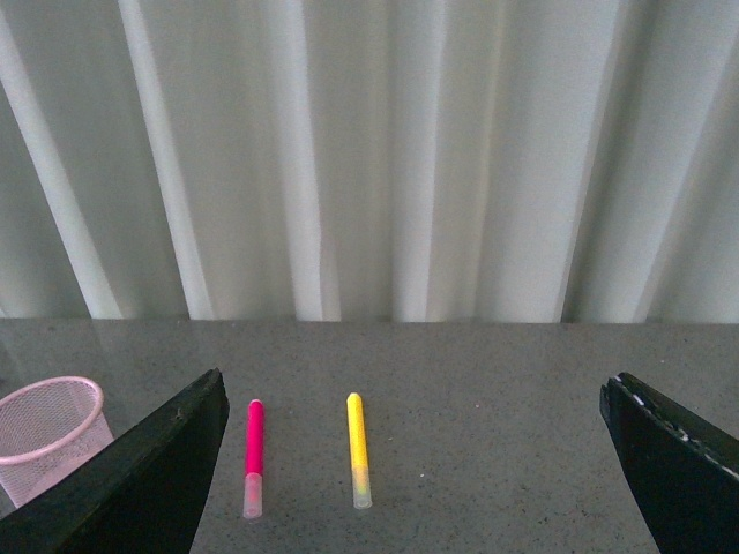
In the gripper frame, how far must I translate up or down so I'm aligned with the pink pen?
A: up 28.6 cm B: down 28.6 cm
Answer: B
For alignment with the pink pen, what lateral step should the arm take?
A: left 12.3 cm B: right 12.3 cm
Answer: A
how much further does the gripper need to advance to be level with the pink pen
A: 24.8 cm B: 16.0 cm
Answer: A
